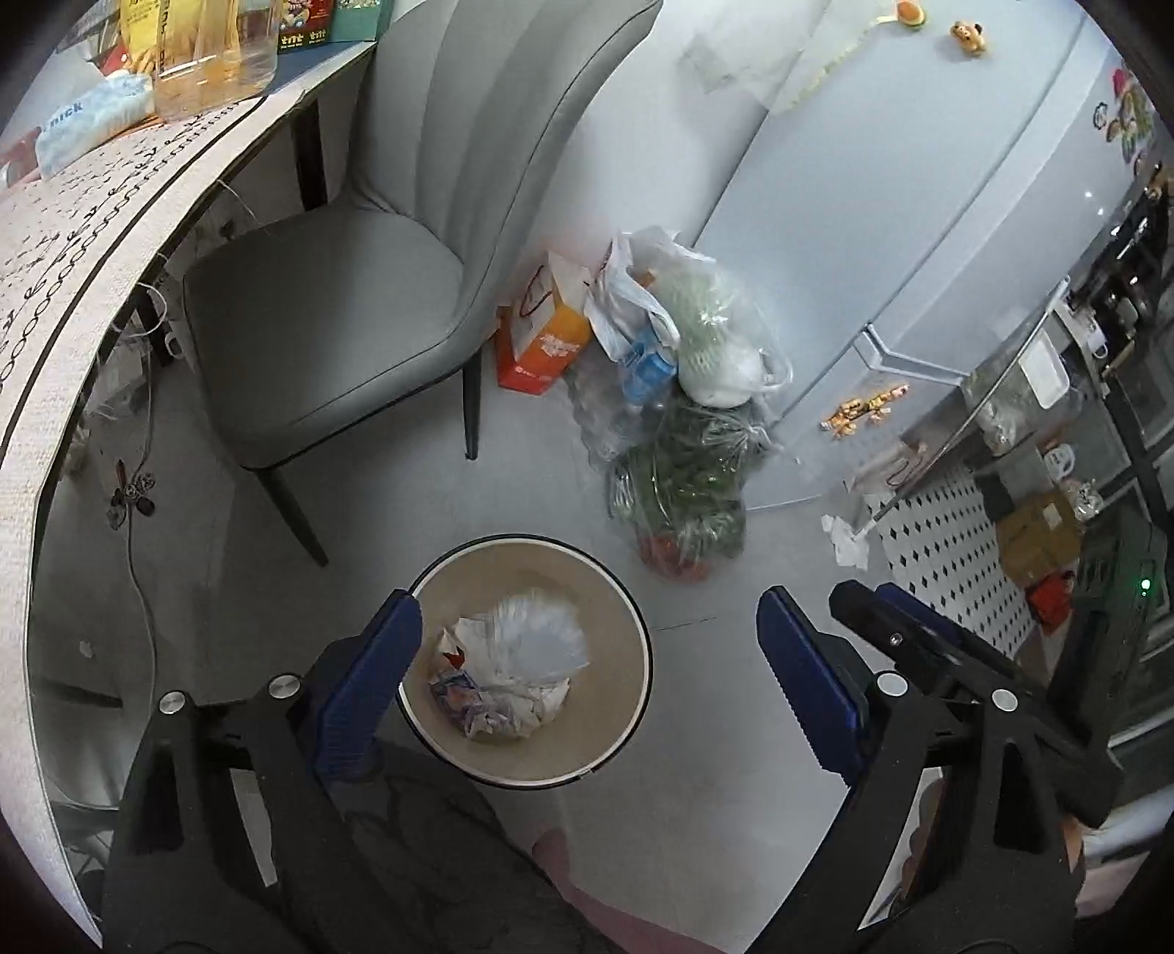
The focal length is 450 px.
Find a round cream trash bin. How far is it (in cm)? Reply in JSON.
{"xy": [605, 707], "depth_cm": 44.0}
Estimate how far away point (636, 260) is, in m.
0.846
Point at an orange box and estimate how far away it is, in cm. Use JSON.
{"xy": [544, 332], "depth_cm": 88.4}
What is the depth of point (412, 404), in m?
0.930
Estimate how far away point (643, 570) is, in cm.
92.5
